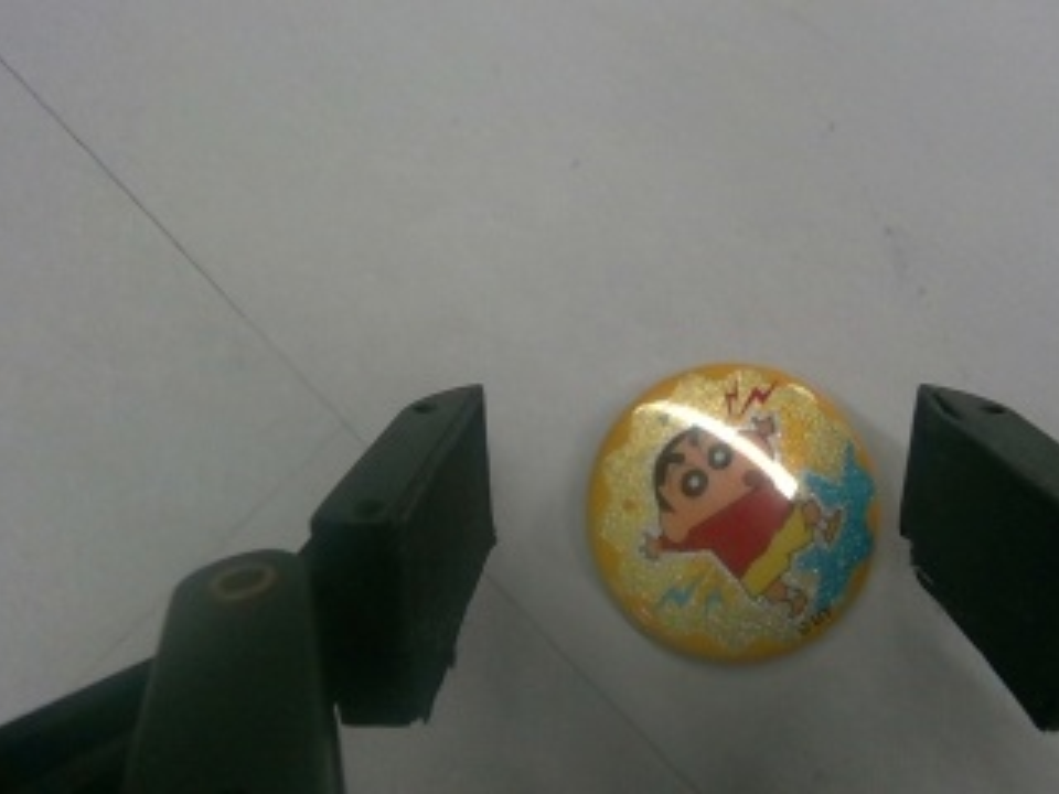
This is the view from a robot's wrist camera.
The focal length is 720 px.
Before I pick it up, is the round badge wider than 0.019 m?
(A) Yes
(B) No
(A)

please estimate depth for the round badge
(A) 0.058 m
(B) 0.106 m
(B)

